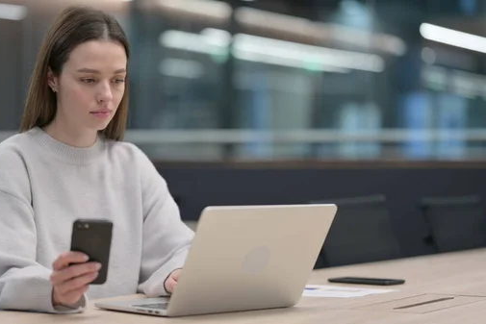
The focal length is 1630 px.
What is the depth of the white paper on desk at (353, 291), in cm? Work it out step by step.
Opposite edges: (304, 289), (392, 291)
Physical span ≈ 22.2 cm
Span in the image = sqrt((392 - 304)^2 + (291 - 289)^2) = 88 px
Distance from the camera = focal length * physical span / span in the image = 1630 * 22.2 / 88 = 411.2 cm
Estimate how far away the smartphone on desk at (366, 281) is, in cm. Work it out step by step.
Opposite edges: (328, 279), (405, 282)
Physical span ≈ 21.1 cm
Span in the image = sqrt((405 - 328)^2 + (282 - 279)^2) = 77 px
Distance from the camera = focal length * physical span / span in the image = 1630 * 21.1 / 77 = 446.7 cm
